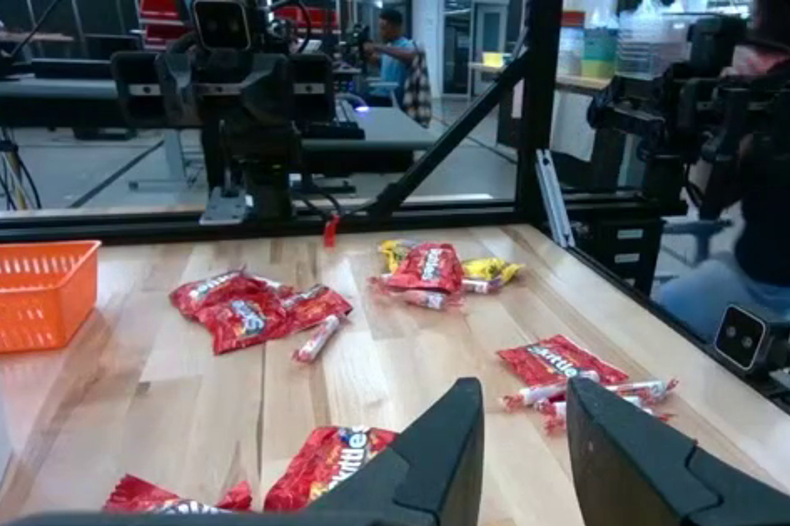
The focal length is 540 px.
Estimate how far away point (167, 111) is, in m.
0.480
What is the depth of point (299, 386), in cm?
39.9
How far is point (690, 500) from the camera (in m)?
0.061
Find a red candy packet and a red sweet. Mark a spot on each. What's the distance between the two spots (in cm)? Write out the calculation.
Red candy packet: pixel (341, 450), depth ≈ 32.4 cm
Red sweet: pixel (244, 323), depth ≈ 45.7 cm
Difference across the image ≈ 13.6 cm
Depth difference = 45.7 - 32.4 = 13.3 cm
Straight-line distance = sqrt(difference across the image^2 + depth difference^2) = sqrt(13.6^2 + 13.3^2) = 19.0 cm
